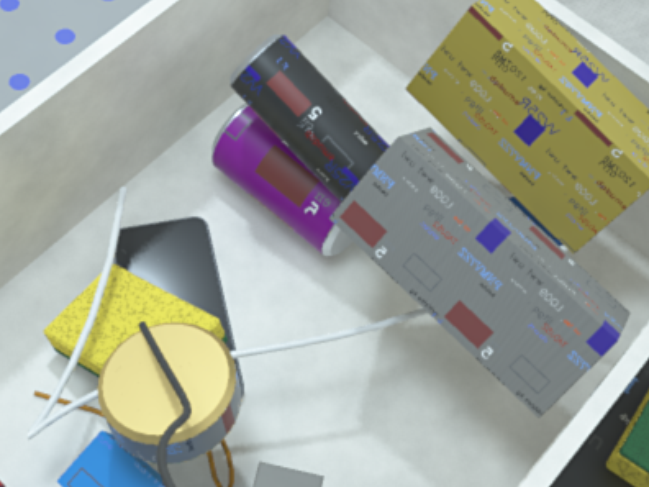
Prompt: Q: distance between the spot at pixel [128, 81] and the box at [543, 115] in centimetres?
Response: 28.6 cm

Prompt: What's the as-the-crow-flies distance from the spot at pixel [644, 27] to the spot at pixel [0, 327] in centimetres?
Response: 138.6 cm

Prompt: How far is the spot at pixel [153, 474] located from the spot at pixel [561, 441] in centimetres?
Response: 26.8 cm

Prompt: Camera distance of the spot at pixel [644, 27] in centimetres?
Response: 189.6 cm

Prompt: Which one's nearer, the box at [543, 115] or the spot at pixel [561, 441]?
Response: the spot at pixel [561, 441]

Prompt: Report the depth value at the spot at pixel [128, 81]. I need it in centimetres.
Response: 79.2 cm

